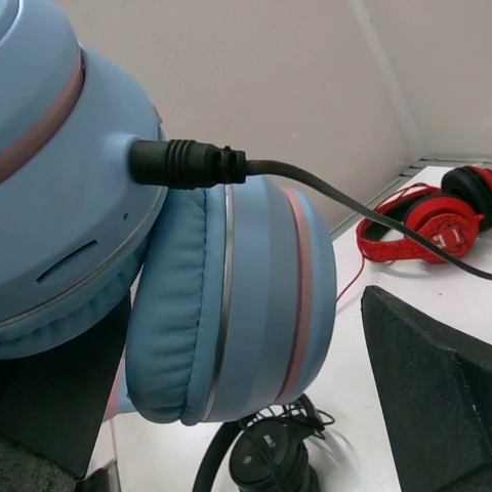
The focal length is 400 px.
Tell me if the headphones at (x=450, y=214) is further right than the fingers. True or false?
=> True
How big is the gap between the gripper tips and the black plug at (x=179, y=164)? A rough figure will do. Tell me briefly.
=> Something like 8 cm.
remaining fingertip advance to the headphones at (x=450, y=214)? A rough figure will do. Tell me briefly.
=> Looks like 25 cm.
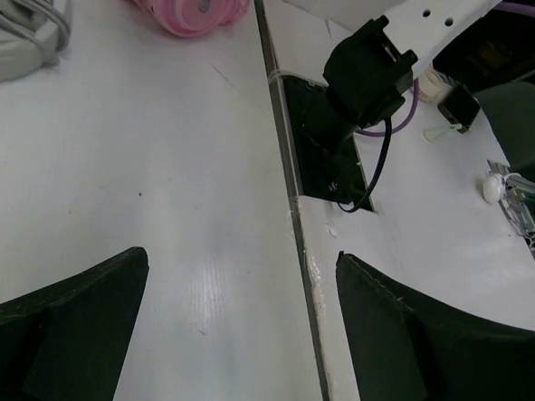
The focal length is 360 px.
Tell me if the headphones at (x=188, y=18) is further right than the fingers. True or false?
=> False
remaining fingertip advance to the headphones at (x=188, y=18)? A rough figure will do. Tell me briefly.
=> Looks like 36 cm.
